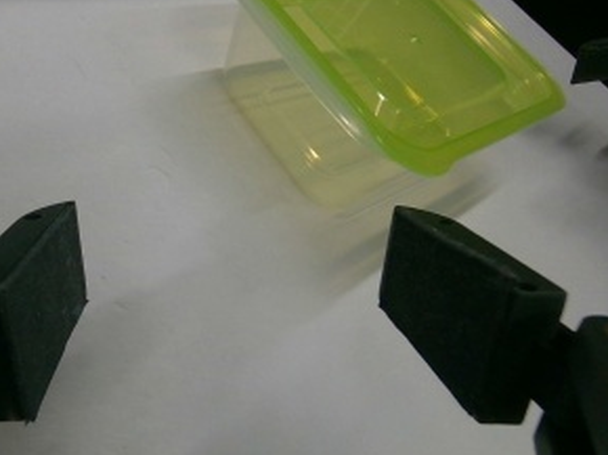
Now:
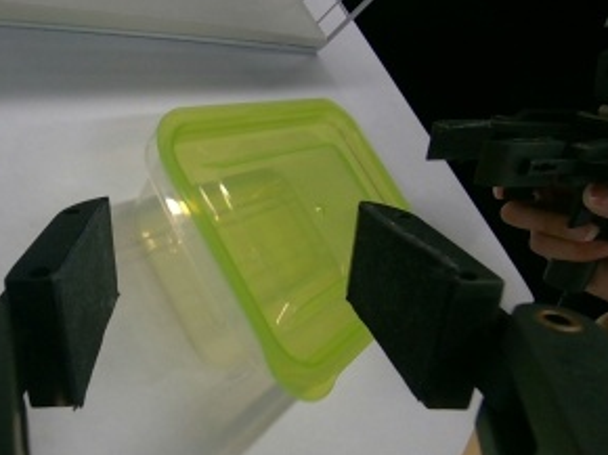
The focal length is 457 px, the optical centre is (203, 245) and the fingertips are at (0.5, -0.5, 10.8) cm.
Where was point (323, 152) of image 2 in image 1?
out of view
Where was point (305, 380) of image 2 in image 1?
[424, 161]
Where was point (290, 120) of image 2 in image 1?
out of view
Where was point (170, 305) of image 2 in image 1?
[271, 151]
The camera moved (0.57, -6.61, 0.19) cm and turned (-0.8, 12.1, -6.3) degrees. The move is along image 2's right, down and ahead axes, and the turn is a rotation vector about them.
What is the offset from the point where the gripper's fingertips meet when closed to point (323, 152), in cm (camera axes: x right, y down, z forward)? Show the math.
In image 1: out of view, so can't triangulate
Depth ≈ 24.1 cm
Right of the camera = (x - centre x) × depth / focal length = (323 - 203) × 24.1 / 457 = 6.3 cm
Down from the camera = (y - centre y) × depth / focal length = (152 - 245) × 24.1 / 457 = -4.9 cm
Offset = (right, down, depth) - fingertips = (6.3, -4.9, 24.1) - (0.5, -0.5, 10.8) = (5.8, -4.4, 13.3) cm
Between the fingers? no
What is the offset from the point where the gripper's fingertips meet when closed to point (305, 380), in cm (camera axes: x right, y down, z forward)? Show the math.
In image 1: (424, 161)
Lens distortion: small
With the camera's turn undone = (424, 161) rotated by (0.8, -12.1, 6.3) degrees = (322, 179)
Parallax in y = 179 - 380 = -201 px
Pixels from centre = 179 - 245 = -66 px
Depth = (focal length × move down - pixels from centre × move ahead) / parallax = (457 × (-6.61) - (-66) × 0.19) / (-201) = (-3020.77 - (-12.54)) / (-201) = -3008.23 / (-201) = 15.0 cm
Right of the camera = (x - centre x) × depth / focal length = (305 - 203) × 15.0 / 457 = 3.3 cm
Down from the camera = (y - centre y) × depth / focal length = (380 - 245) × 15.0 / 457 = 4.4 cm
Offset = (right, down, depth) - fingertips = (3.3, 4.4, 15.0) - (0.5, -0.5, 10.8) = (2.8, 4.9, 4.2) cm
Between the fingers? no
